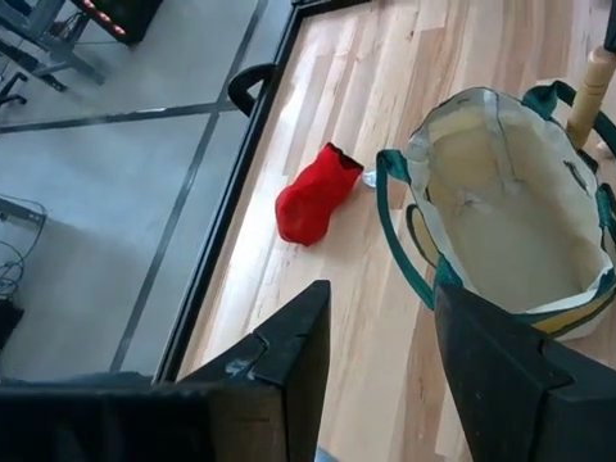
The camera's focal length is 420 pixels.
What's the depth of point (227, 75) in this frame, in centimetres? 241.4 centimetres
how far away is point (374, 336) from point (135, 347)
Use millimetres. 1715 millimetres
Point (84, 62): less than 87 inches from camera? nope
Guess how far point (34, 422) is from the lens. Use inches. 1.5 inches
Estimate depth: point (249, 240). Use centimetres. 61.3 centimetres
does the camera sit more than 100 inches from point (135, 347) nope
